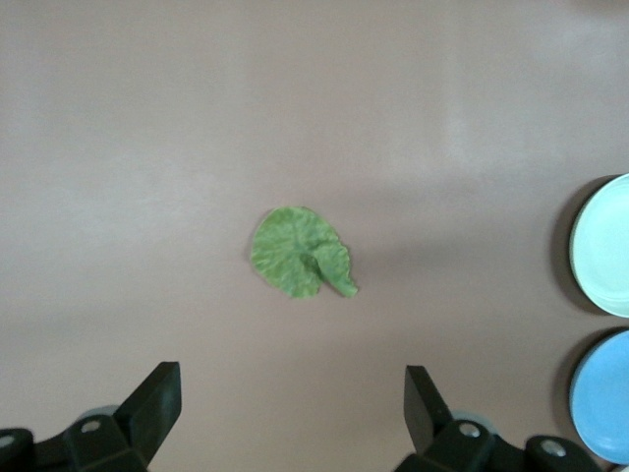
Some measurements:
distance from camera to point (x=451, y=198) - 488 millimetres
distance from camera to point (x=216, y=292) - 466 millimetres
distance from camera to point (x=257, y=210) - 462 millimetres
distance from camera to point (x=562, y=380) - 533 millimetres
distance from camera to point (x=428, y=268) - 494 millimetres
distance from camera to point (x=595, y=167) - 507 millimetres
